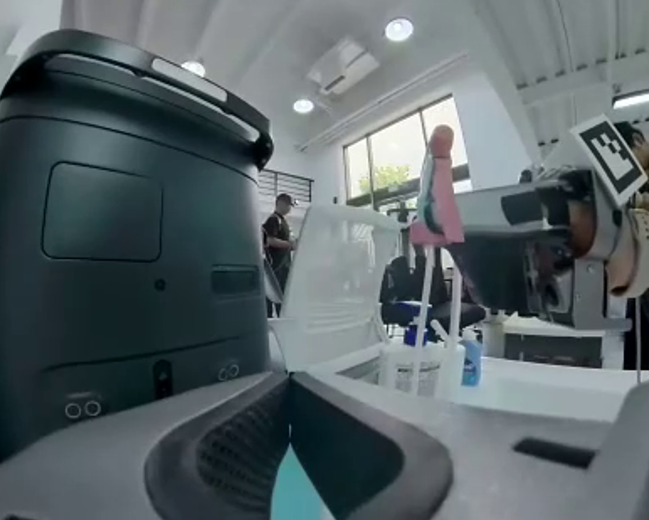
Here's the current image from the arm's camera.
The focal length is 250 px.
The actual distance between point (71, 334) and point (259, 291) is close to 33.3 cm.
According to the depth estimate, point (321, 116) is 635.2 cm from the camera.
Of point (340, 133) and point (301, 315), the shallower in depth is point (301, 315).
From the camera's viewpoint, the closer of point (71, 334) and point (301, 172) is point (71, 334).
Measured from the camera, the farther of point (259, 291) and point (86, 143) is point (259, 291).
